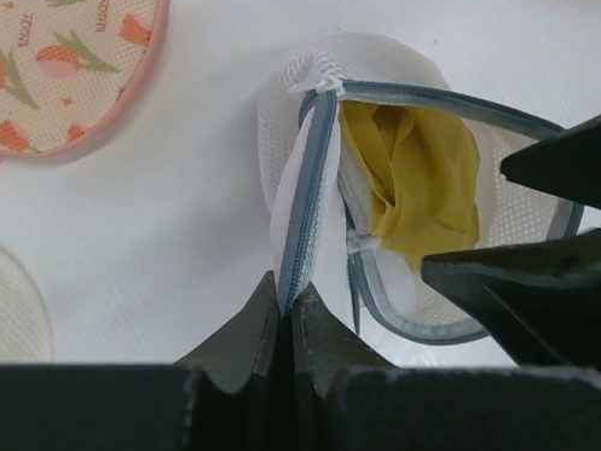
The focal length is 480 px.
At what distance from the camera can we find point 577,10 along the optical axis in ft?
1.270

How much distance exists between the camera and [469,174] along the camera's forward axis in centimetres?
25.3

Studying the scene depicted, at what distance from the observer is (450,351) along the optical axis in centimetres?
34.8

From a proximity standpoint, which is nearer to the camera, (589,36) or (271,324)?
(271,324)

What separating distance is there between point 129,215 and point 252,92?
12.4cm

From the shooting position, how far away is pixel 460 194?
245 mm

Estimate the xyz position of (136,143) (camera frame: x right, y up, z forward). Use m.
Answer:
(-0.116, 0.058, 0.332)

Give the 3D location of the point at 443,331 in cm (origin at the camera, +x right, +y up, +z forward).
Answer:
(8.5, -6.4, 28.5)

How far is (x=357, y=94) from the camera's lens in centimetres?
17.9

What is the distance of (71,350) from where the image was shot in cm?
31.5

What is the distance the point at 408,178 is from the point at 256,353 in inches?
6.73

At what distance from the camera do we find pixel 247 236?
337 millimetres

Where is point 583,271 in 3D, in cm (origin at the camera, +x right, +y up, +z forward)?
(7.2, -1.2, 12.1)

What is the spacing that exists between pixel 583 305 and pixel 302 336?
90 mm

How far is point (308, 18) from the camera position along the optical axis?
357 mm

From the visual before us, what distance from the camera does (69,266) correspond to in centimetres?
31.9

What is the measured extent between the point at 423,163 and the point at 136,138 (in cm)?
20.3

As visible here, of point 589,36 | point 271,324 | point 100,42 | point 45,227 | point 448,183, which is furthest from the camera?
point 589,36

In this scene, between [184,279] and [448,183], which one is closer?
[448,183]

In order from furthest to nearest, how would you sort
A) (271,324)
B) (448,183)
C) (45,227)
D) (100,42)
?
(45,227)
(100,42)
(448,183)
(271,324)

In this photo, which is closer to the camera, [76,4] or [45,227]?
[76,4]

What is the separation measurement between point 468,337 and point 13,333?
0.273 meters

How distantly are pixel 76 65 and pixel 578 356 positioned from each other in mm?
304
